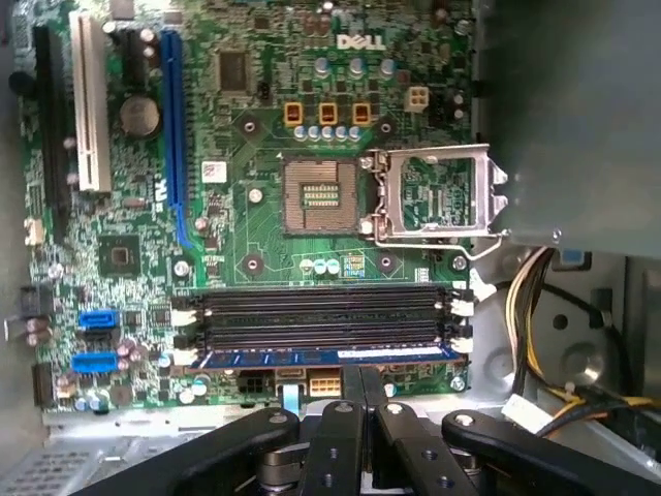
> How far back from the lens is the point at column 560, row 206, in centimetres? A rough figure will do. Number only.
17
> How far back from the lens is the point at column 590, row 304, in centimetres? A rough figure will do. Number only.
25
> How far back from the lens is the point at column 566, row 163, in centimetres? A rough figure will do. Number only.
16
